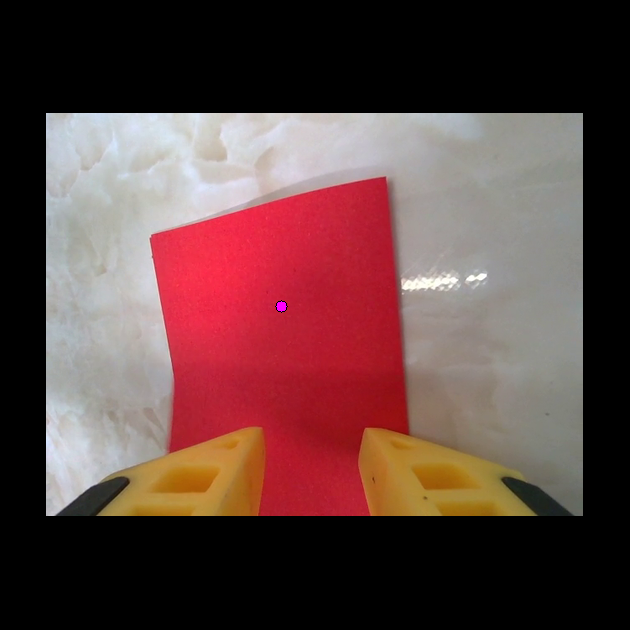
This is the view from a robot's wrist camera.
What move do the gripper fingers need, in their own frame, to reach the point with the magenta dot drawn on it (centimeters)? 1.0 cm left, 3.3 cm up, 2.0 cm forward
